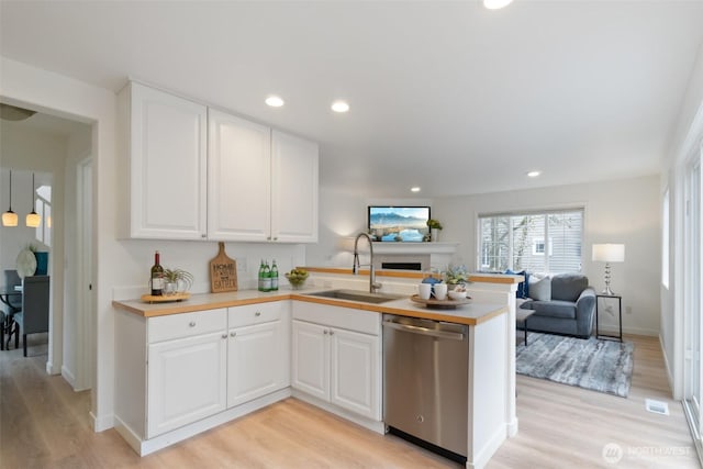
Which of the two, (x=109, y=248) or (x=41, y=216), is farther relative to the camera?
(x=41, y=216)

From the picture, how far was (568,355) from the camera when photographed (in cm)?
411

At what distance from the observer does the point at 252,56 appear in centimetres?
197

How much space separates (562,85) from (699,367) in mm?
2232

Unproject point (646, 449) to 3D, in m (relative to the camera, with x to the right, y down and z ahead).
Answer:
(1.84, 1.34, 2.21)

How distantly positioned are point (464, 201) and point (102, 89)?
19.5ft

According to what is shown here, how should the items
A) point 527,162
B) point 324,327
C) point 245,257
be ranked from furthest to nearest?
point 527,162 > point 245,257 > point 324,327

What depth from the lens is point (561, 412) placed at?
2.70 m

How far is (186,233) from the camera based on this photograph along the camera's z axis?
8.43ft

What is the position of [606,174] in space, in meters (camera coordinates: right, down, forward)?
(3.56, -0.84, 4.95)

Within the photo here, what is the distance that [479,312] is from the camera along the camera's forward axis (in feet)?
6.81

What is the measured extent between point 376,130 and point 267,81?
1191 millimetres

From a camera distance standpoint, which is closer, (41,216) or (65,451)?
(65,451)

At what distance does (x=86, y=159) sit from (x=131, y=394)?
2.05 m

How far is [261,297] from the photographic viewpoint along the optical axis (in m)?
2.72

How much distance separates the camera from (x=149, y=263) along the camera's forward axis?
8.75 ft

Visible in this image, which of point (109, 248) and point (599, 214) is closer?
point (109, 248)

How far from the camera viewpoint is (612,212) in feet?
17.5

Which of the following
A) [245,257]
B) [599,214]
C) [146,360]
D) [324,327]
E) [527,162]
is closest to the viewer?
[146,360]

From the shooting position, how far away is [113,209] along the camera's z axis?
249 cm

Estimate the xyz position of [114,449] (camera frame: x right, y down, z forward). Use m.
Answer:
(-1.47, 1.33, 2.20)

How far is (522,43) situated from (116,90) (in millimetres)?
2583

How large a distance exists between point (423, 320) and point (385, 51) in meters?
1.54
